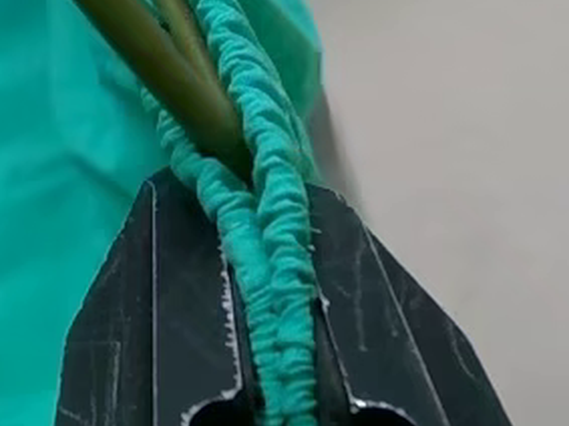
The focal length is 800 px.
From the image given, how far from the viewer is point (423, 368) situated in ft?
0.21

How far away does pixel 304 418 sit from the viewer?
0.06m

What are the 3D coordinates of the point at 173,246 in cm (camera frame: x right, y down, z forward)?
(-1.0, 0.3, 6.9)

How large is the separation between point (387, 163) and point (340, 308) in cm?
14.0

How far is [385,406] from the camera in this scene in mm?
60

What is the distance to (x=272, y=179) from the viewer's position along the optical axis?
72 mm

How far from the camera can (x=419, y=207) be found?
0.642ft

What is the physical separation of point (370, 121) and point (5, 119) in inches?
3.95

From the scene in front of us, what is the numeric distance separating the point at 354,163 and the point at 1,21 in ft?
0.39

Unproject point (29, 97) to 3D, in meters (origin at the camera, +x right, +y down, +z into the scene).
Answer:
(-0.072, -0.033, 0.220)

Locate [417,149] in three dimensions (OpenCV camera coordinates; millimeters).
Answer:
(33, -16, 206)

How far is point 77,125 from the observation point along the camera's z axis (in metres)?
0.20

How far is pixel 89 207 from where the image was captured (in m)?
0.20

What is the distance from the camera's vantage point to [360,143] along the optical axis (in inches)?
8.16

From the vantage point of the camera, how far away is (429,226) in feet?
0.63

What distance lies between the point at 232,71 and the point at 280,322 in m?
0.03
